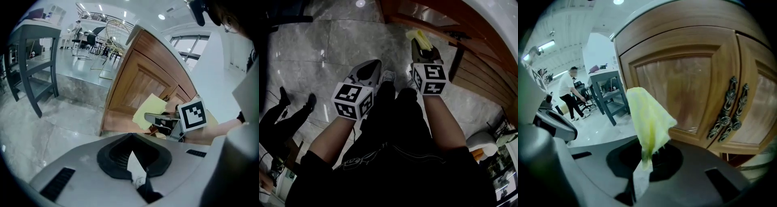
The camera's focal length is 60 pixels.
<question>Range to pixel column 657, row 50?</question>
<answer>9.4 centimetres.</answer>
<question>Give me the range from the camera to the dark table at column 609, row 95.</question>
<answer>75.8 centimetres.</answer>
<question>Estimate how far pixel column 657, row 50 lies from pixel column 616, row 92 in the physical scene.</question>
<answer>86.9 centimetres.</answer>
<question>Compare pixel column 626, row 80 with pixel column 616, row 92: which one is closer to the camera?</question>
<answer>Pixel column 626, row 80.</answer>
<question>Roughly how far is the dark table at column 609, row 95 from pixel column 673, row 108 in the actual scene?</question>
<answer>85.7 centimetres.</answer>
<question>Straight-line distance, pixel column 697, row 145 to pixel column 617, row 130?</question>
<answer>88.0 centimetres.</answer>
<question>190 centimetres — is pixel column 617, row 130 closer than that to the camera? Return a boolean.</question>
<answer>True</answer>
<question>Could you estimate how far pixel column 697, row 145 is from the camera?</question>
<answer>13.1 centimetres.</answer>
